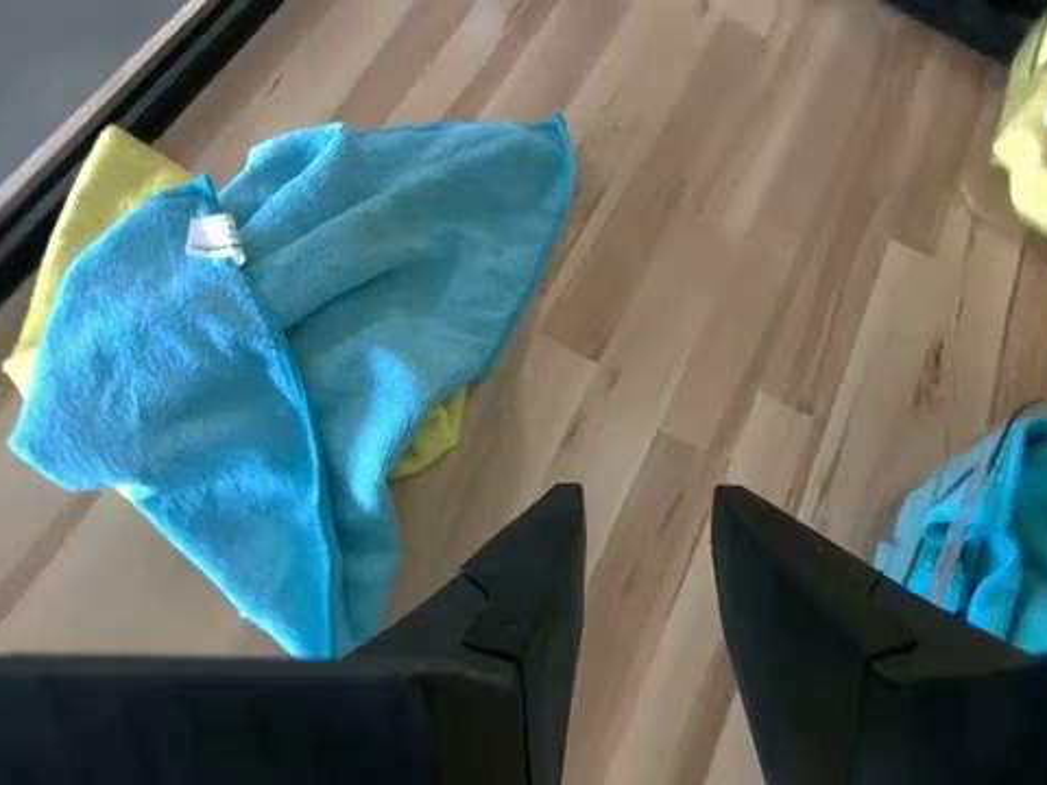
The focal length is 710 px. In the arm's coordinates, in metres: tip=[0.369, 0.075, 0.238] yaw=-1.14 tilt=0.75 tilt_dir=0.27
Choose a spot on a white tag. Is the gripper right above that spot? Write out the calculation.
White tag: at (217, 243)
Going straight down, the gripper lands at: (539, 633)
Error right in the picture: about -0.156 m
Error up in the picture: about 0.162 m
Picture right, in the arm's axes = (cos(yaw), sin(yaw)) = (cos(-1.14), sin(-1.14)) = (0.418, -0.909)
Picture up, in the arm's axes = (-sin(yaw), cos(yaw)) = (0.909, 0.418)
Move = error right * picture right + error up * picture up = -0.156 * (0.418, -0.909) + 0.162 * (0.909, 0.418) = (0.082, 0.210) m
Target = tip + move = (0.369, 0.075) + (0.082, 0.210) = (0.451, 0.285) m
Distance to move = sqrt(0.082^2 + 0.210^2) = 0.225 m
Lined up (within 0.02 m)? 0.225 >= 0.02, so no
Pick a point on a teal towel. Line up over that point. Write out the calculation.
Teal towel: at (241, 382)
Going straight down, the gripper lands at: (539, 633)
Error right in the picture: about -0.139 m
Error up in the picture: about 0.100 m
Picture right, in the arm's axes = (cos(yaw), sin(yaw)) = (cos(-1.14), sin(-1.14)) = (0.418, -0.909)
Picture up, in the arm's axes = (-sin(yaw), cos(yaw)) = (0.909, 0.418)
Move = error right * picture right + error up * picture up = -0.139 * (0.418, -0.909) + 0.100 * (0.909, 0.418) = (0.033, 0.168) m
Target = tip + move = (0.369, 0.075) + (0.033, 0.168) = (0.402, 0.243) m
Distance to move = sqrt(0.033^2 + 0.168^2) = 0.171 m
Lined up before moving (within 0.02 m)? 0.171 >= 0.02, so no
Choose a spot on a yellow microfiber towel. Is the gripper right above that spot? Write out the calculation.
Yellow microfiber towel: at (129, 173)
Going straight down, the gripper lands at: (539, 633)
Error right in the picture: about -0.213 m
Error up in the picture: about 0.210 m
Picture right, in the arm's axes = (cos(yaw), sin(yaw)) = (cos(-1.14), sin(-1.14)) = (0.418, -0.909)
Picture up, in the arm's axes = (-sin(yaw), cos(yaw)) = (0.909, 0.418)
Move = error right * picture right + error up * picture up = -0.213 * (0.418, -0.909) + 0.210 * (0.909, 0.418) = (0.102, 0.281) m
Target = tip + move = (0.369, 0.075) + (0.102, 0.281) = (0.471, 0.356) m
Distance to move = sqrt(0.102^2 + 0.281^2) = 0.299 m
Lined up (within 0.02 m)? 0.299 >= 0.02, so no
